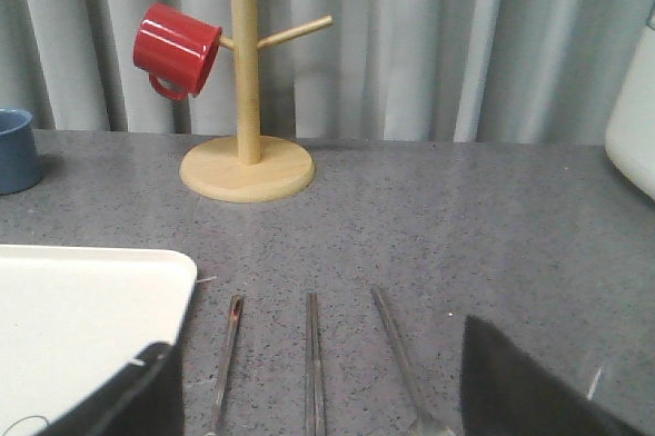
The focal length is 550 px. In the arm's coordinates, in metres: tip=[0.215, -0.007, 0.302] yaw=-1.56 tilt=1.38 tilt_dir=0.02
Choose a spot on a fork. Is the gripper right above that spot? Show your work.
Fork: pixel (221, 387)
Where the gripper would land: below the picture
Offset right in the picture ≈ -0.070 m
Offset up in the picture ≈ 0.168 m
Picture right, in the arm's axes = (cos(yaw), sin(yaw)) = (cos(-1.56), sin(-1.56)) = (0.011, -1.000)
Picture up, in the arm's axes = (-sin(yaw), cos(yaw)) = (1.000, 0.011)
Move = offset right * picture right + offset up * picture up = -0.070 * (0.011, -1.000) + 0.168 * (1.000, 0.011) = (0.167, 0.072) m
Goal = tip + move = (0.215, -0.007) + (0.167, 0.072) = (0.382, 0.065) m
Length of the move = sqrt(0.167^2 + 0.072^2) = 0.182 m
Lined up (within 0.02 m)? 0.182 >= 0.02, so no
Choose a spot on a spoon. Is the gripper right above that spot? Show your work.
Spoon: pixel (409, 387)
Where the gripper would land: below the picture
Offset right in the picture ≈ 0.053 m
Offset up in the picture ≈ 0.171 m
Picture right, in the arm's axes = (cos(yaw), sin(yaw)) = (cos(-1.56), sin(-1.56)) = (0.011, -1.000)
Picture up, in the arm's axes = (-sin(yaw), cos(yaw)) = (1.000, 0.011)
Move = offset right * picture right + offset up * picture up = 0.053 * (0.011, -1.000) + 0.171 * (1.000, 0.011) = (0.172, -0.051) m
Goal = tip + move = (0.215, -0.007) + (0.172, -0.051) = (0.387, -0.058) m
Length of the move = sqrt(0.172^2 + (-0.051)^2) = 0.179 m
Lined up (within 0.02 m)? 0.179 >= 0.02, so no
